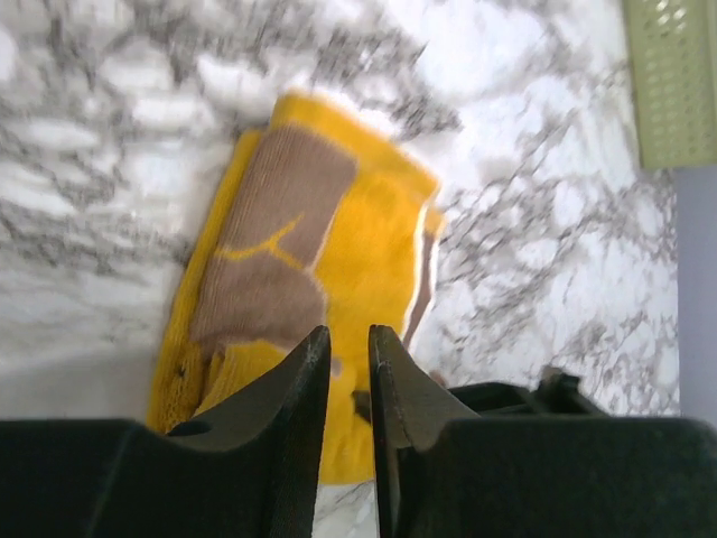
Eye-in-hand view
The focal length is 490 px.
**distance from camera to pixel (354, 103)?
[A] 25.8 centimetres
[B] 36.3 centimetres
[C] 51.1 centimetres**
A

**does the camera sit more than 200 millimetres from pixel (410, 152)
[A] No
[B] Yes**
B

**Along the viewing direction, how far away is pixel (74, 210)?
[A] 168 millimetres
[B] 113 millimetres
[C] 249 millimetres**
A

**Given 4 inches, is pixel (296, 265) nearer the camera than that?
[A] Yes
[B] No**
B

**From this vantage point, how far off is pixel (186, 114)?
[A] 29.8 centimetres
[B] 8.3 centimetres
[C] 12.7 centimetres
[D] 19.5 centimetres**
D

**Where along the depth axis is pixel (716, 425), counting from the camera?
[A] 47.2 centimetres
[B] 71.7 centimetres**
B

